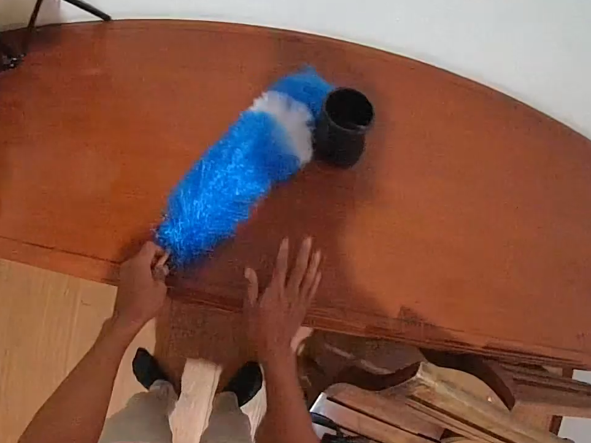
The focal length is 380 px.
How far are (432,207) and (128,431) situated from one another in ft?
2.344

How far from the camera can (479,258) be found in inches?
26.30

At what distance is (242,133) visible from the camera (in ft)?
2.025

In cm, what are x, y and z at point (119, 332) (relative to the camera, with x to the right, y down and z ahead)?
(-23.8, 15.1, 46.4)

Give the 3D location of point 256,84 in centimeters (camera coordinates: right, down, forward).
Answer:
(-7.3, -29.2, 77.1)

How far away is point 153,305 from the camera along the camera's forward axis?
50.3 centimetres

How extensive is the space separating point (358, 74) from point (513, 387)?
2.063 feet

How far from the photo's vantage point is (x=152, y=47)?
72.3 cm

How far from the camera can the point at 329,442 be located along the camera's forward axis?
2.766 ft

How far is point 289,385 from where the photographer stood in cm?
49.8

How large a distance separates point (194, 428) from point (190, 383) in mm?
176

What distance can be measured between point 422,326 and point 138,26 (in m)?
0.846

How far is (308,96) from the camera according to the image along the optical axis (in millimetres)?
634

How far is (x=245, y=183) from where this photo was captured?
0.598 meters

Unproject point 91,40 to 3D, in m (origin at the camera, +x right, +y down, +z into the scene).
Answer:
(-0.438, -0.436, 0.709)

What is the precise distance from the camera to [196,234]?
0.572 meters

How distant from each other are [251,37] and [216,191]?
0.394 meters
